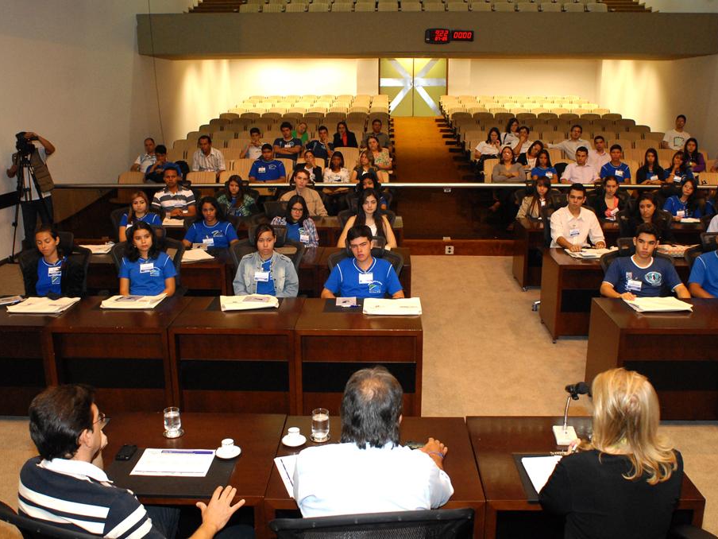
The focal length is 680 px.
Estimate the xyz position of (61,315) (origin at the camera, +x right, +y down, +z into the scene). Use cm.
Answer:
(-194, 30, 447)

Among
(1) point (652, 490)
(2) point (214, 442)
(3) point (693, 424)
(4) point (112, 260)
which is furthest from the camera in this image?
(4) point (112, 260)

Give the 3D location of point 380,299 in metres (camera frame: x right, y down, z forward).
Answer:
(0.14, 0.20, 4.54)

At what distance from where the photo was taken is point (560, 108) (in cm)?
1662

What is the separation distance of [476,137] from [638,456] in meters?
11.2

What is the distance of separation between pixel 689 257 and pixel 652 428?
12.3ft

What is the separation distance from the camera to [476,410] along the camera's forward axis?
187 inches

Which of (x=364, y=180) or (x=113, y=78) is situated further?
(x=113, y=78)

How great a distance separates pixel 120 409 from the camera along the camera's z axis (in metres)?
4.53

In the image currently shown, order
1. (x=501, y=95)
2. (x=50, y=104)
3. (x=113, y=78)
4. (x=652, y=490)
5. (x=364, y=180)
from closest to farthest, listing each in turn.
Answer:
(x=652, y=490) < (x=364, y=180) < (x=50, y=104) < (x=113, y=78) < (x=501, y=95)

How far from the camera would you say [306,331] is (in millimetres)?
4125

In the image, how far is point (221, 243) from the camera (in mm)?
6600

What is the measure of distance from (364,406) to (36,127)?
28.0 ft

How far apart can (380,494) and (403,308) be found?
7.59ft

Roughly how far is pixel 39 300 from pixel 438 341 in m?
3.24

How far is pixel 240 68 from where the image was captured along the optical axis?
19.6 metres

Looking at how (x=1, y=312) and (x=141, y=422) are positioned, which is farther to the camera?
(x=1, y=312)

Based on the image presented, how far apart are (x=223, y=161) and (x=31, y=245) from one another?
331cm

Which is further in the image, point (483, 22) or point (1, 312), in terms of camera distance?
point (483, 22)

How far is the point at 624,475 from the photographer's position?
2.11 metres

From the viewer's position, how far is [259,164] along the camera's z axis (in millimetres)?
9648

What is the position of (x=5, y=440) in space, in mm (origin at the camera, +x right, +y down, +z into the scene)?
(-2263, 1097, 4391)

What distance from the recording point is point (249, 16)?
12.6m
